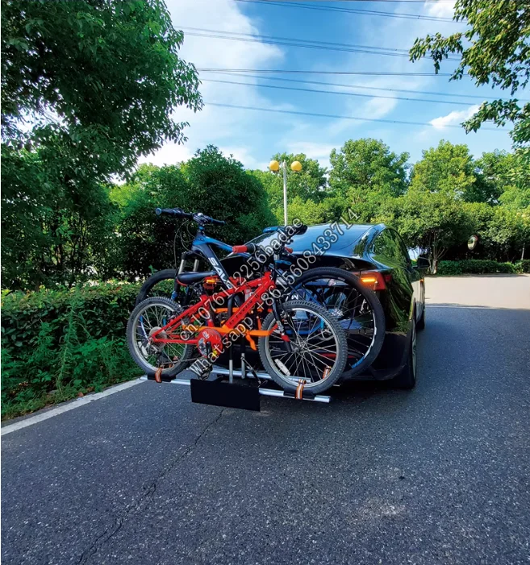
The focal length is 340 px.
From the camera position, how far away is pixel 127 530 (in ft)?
5.34

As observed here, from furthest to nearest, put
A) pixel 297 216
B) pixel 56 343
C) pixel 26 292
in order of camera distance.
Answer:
pixel 297 216 → pixel 26 292 → pixel 56 343

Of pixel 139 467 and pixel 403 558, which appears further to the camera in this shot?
pixel 139 467

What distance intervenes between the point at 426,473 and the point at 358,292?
3.77ft

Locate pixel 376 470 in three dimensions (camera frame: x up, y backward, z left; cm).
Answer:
(-112, -203, -66)

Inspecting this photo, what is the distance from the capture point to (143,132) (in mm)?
4863

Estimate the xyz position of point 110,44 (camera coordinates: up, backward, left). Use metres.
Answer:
(2.72, -3.89, 1.77)

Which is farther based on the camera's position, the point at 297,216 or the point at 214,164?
the point at 297,216

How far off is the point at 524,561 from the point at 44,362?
3.91 m

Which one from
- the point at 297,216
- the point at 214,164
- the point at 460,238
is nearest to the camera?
the point at 214,164

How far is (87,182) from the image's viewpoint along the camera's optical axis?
14.5 ft

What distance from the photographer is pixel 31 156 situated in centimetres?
416

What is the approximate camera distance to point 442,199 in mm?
22719

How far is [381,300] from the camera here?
2.48 meters

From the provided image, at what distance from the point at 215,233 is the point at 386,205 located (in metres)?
20.5

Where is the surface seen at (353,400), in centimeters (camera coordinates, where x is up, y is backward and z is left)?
(-102, -296, -77)

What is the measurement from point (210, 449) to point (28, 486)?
106 cm

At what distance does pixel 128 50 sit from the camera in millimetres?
4062

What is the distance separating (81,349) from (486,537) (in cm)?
357

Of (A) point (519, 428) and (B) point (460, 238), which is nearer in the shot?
(A) point (519, 428)

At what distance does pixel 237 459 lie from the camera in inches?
85.1

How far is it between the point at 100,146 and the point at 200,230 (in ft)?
7.33

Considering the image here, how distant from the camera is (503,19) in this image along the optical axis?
233 inches
